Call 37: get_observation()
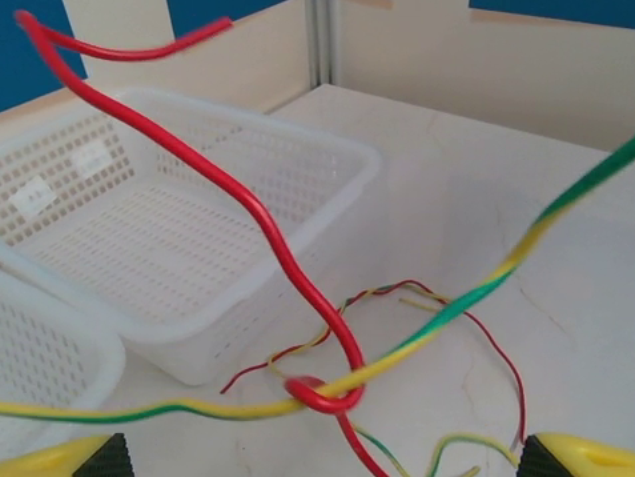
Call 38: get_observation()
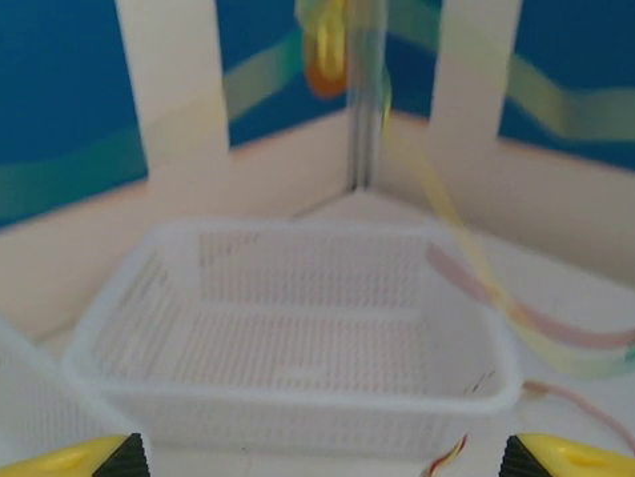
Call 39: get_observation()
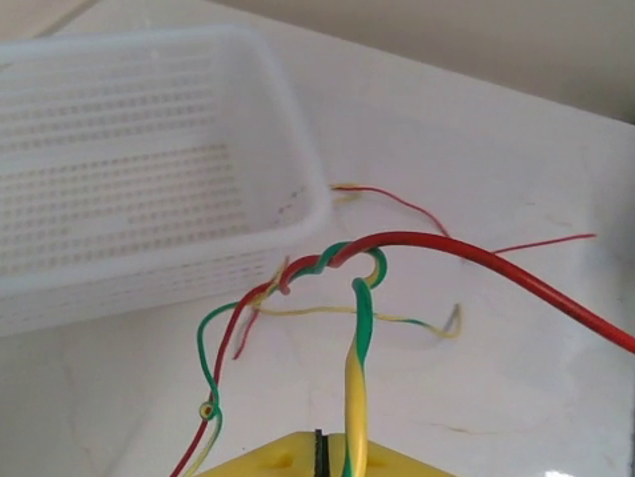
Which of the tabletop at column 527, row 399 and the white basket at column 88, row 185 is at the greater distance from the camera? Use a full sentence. Of the tabletop at column 527, row 399 and the white basket at column 88, row 185, the more distant from the viewpoint is the white basket.
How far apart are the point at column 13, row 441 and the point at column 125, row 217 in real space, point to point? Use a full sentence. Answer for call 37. The vector from the point at column 13, row 441 to the point at column 125, row 217 has a length of 26.8 cm.
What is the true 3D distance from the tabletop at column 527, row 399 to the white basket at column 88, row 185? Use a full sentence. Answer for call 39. The straight-line distance between the tabletop at column 527, row 399 and the white basket at column 88, row 185 is 41.9 cm.
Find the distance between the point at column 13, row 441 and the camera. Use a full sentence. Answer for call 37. In camera coordinates, the point at column 13, row 441 has a depth of 35.1 cm.
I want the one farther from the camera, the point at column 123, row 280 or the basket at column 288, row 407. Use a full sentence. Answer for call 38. Between the point at column 123, row 280 and the basket at column 288, row 407, the object deeper in the scene is the point at column 123, row 280.
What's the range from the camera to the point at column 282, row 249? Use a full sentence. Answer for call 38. In camera coordinates, the point at column 282, row 249 has a depth of 58.2 cm.
